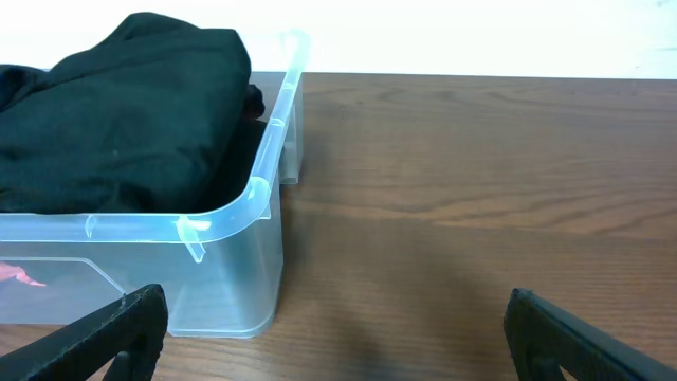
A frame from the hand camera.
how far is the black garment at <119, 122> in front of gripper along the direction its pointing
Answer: 12.8 centimetres
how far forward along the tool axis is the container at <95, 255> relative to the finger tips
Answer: 7.0 centimetres
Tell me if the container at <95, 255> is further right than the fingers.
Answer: no
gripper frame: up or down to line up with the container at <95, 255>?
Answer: down
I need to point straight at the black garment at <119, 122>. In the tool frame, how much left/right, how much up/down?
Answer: 13.0 centimetres left, then 2.3 centimetres up
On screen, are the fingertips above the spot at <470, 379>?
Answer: yes
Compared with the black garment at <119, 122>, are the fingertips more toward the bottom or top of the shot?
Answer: bottom
